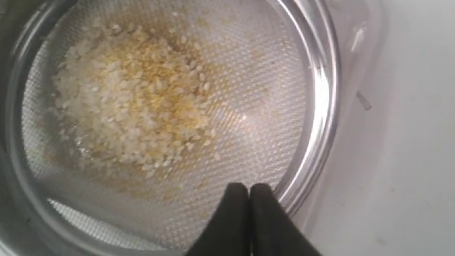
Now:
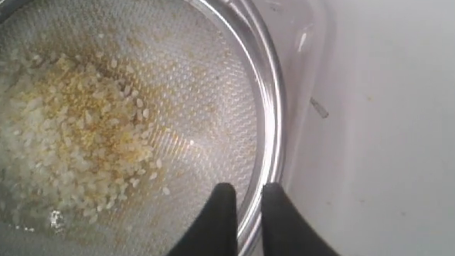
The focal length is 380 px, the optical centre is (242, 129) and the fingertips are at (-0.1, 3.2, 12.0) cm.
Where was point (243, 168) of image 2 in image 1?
[288, 145]
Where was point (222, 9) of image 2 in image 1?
[286, 1]
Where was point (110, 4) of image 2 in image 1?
out of view
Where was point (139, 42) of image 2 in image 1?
[208, 23]
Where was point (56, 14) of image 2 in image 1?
out of view
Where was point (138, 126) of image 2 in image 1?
[198, 97]
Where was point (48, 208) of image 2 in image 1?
[111, 159]
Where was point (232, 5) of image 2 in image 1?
out of view
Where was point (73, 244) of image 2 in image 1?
[128, 194]
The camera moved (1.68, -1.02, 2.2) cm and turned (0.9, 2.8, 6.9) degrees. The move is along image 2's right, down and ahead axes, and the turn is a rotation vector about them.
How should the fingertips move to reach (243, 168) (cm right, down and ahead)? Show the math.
Match in image 1: (288, 145)
Lens distortion: small
With the camera's turn undone = (288, 145) rotated by (-0.9, -2.8, -6.9) degrees = (271, 146)
Disparity in x = 271 - 243 = 28 px
Pixels from centre = 271 - 242 = 29 px
Depth = (focal length * move right - pixels from centre * move ahead) / disparity = (380 * 1.68 - 29 * 2.2) / 28 = (638.4 - 63.8) / 28 = 574.6 / 28 = 20.5 cm
Right of the camera = (x - centre x) * depth / focal length = (243 - 242) * 20.5 / 380 = 0.1 cm
Down from the camera = (y - centre y) * depth / focal length = (168 - 129) * 20.5 / 380 = 2.1 cm
Offset = (right, down, depth) - fingertips = (0.1, 2.1, 20.5) - (-0.1, 3.2, 12.0) = (0.2, -1.1, 8.5) cm
Between the fingers? no
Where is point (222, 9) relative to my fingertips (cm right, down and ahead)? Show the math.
Match in image 1: (286, 1)
Lens distortion: small
With the camera's turn undone = (286, 1) rotated by (-0.9, -2.8, -6.9) degrees = (252, 5)
Disparity in x = 252 - 222 = 30 px
Pixels from centre = 252 - 242 = 10 px
Depth = (focal length * move right - pixels from centre * move ahead) / disparity = (380 * 1.68 - 10 * 2.2) / 30 = (638.4 - 22) / 30 = 616.4 / 30 = 20.5 cm
Right of the camera = (x - centre x) * depth / focal length = (222 - 242) * 20.5 / 380 = -1.1 cm
Down from the camera = (y - centre y) * depth / focal length = (9 - 129) * 20.5 / 380 = -6.5 cm
Offset = (right, down, depth) - fingertips = (-1.1, -6.5, 20.5) - (-0.1, 3.2, 12.0) = (-1.0, -9.7, 8.5) cm
Between the fingers? no
